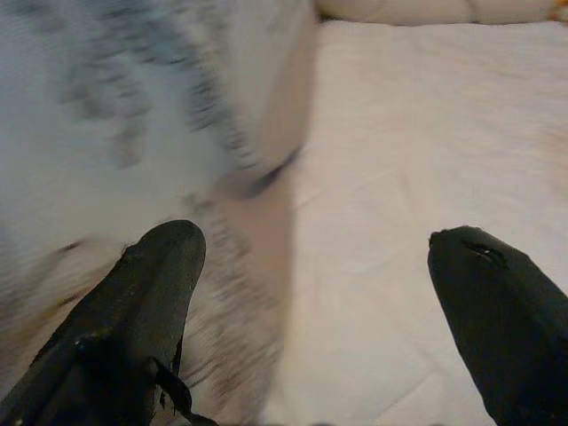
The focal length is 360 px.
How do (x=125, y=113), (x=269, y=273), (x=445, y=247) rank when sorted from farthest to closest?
(x=269, y=273), (x=125, y=113), (x=445, y=247)

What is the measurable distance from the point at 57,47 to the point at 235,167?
0.157 m

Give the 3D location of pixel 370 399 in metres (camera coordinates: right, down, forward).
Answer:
(0.058, 0.128, 0.255)

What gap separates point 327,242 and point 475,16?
962mm

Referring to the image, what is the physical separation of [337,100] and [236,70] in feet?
1.025

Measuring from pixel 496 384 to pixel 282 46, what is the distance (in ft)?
1.601

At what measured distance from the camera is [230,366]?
18.6 cm

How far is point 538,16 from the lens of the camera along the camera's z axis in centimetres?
97.5

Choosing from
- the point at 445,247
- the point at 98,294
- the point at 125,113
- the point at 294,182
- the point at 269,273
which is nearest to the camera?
the point at 98,294

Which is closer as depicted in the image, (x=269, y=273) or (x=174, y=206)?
(x=174, y=206)

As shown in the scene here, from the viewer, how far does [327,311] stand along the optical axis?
0.290 metres

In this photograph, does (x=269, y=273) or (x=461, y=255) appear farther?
(x=269, y=273)

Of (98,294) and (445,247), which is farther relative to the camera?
(445,247)

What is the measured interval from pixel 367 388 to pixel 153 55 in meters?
0.253

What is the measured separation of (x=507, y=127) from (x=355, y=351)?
45.3cm

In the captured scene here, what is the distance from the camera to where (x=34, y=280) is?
0.107 metres

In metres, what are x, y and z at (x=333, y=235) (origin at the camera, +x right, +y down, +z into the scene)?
(0.044, 0.018, 0.352)

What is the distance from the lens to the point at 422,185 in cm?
42.4

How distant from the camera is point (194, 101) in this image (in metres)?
0.233

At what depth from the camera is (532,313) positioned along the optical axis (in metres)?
0.063

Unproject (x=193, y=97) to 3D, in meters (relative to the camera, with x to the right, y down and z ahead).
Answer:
(-0.060, -0.076, 0.231)

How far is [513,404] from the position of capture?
68 millimetres

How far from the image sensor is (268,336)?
0.226m
